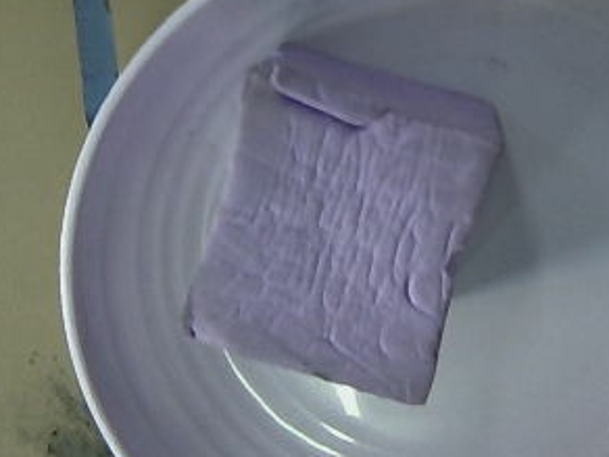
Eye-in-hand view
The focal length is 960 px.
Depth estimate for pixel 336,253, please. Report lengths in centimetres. It's 22.3 cm away.
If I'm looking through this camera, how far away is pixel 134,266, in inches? Depth: 10.6 in.
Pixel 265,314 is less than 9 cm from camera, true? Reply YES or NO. NO
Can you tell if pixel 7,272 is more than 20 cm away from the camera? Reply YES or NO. YES
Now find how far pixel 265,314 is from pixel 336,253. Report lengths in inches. That's roughly 0.8 in.
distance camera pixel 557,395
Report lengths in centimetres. Its depth is about 27.9 cm.
